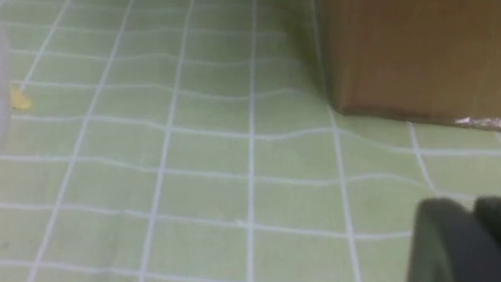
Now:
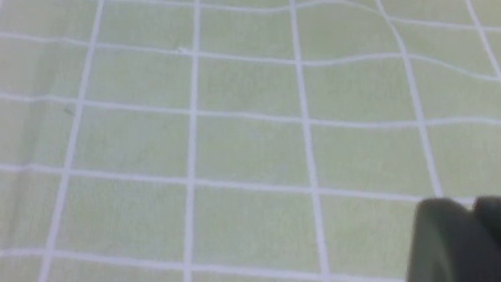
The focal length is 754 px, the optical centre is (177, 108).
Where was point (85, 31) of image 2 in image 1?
[146, 203]
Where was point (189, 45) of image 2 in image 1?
[245, 218]
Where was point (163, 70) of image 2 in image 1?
[220, 243]
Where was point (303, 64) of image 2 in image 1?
[355, 238]
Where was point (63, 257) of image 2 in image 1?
out of view
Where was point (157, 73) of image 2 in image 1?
[214, 245]
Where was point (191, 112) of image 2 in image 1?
out of view
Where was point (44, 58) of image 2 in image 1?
[108, 230]
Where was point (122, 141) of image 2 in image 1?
out of view
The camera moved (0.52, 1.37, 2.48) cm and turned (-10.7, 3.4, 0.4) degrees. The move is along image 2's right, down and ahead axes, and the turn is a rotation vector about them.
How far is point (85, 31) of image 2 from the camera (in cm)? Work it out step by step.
Same point in image 1: (146, 203)
Lens distortion: small
Without the rotation = (146, 203) rotated by (10.7, -3.4, -0.4) degrees = (101, 62)
Shift in y = 62 − 31 = 31 px
Pixels from centre = 62 − 108 = -46 px
Depth = (focal length × move down − pixels from centre × move ahead) ÷ shift = (754 × 1.37 − (-46) × 2.48) ÷ 31 = (1032.98 − (-114.08)) ÷ 31 = 1147.06 ÷ 31 = 37.0 cm
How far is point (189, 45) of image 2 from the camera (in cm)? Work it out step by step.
Same point in image 1: (245, 218)
Lens distortion: small
Without the rotation = (245, 218) rotated by (10.7, -3.4, -0.4) degrees = (200, 76)
Shift in y = 76 − 45 = 31 px
Pixels from centre = 76 − 108 = -32 px
Depth = (focal length × move down − pixels from centre × move ahead) ÷ shift = (754 × 1.37 − (-32) × 2.48) ÷ 31 = (1032.98 − (-79.36)) ÷ 31 = 1112.34 ÷ 31 = 35.9 cm
